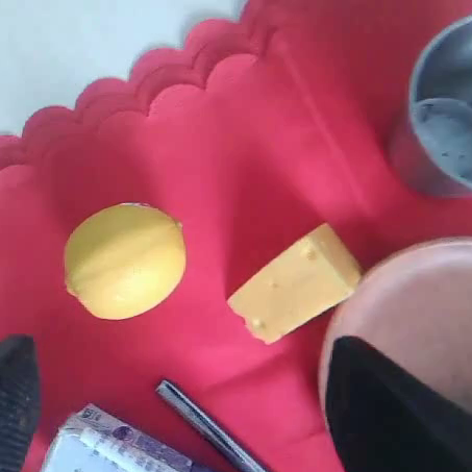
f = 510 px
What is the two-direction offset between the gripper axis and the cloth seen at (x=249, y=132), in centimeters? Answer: right by 4.0 cm, then up by 2.2 cm
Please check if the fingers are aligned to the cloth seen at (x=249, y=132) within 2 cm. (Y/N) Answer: N
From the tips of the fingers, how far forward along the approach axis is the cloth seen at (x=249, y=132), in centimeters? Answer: 19.6 cm
